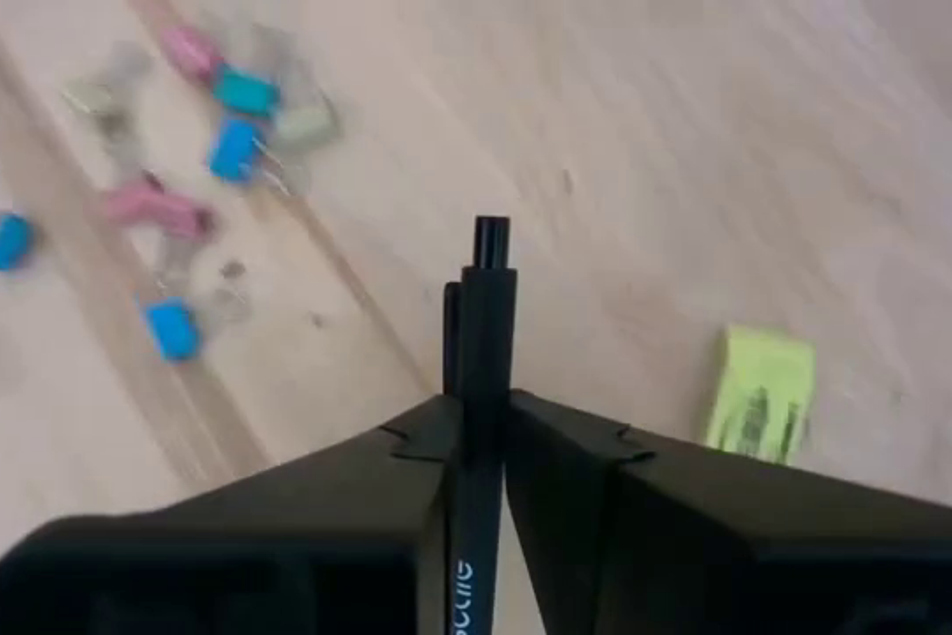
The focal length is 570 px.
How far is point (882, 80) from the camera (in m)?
0.137
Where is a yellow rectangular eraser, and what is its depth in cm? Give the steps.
Location: (760, 413)
Edges: (720, 387), (808, 404)
Span in the image = √((808 - 720)² + (404 - 387)²) = 90 px
Real span ≈ 2.1 cm
Distance from the camera = focal length · real span / span in the image = 570 · 2.1 / 90 = 13.3 cm
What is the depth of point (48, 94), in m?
0.164
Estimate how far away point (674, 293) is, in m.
0.141
